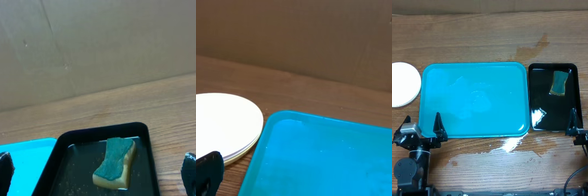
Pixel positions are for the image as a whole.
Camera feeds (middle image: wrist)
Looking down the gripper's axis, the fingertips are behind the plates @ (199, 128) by 19 centimeters.
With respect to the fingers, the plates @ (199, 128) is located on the left.
